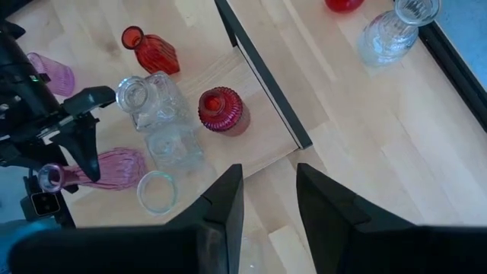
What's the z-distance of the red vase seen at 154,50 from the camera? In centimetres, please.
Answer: approx. 40.6 cm
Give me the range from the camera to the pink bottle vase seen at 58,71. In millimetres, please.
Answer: approx. 476 mm
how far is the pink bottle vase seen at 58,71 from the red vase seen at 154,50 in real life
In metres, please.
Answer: approx. 0.226 m
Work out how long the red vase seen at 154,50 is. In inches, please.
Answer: approx. 4.4 in
